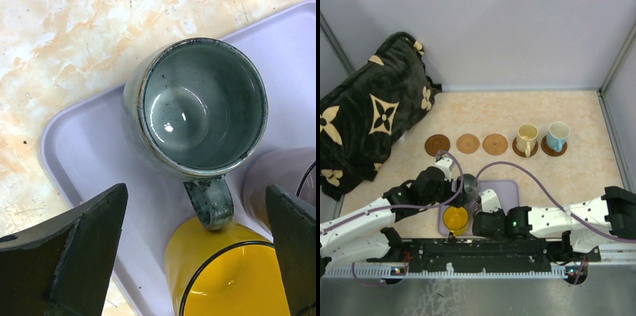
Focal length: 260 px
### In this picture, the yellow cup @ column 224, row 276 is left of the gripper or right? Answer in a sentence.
To grasp the yellow cup @ column 224, row 276, the jaws have to slide right.

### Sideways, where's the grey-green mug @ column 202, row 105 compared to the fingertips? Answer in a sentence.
With respect to the gripper tips, the lateral displacement of the grey-green mug @ column 202, row 105 is 0.5 centimetres to the right.

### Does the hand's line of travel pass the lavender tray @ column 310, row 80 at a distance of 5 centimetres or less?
No.

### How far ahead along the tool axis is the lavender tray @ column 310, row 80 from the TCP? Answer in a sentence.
To be level with the lavender tray @ column 310, row 80, the gripper must still advance 15.3 centimetres.

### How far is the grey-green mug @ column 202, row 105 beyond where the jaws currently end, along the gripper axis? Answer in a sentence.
Only counting the approach direction, the grey-green mug @ column 202, row 105 is forward of the fingertip plane by 9.7 centimetres.

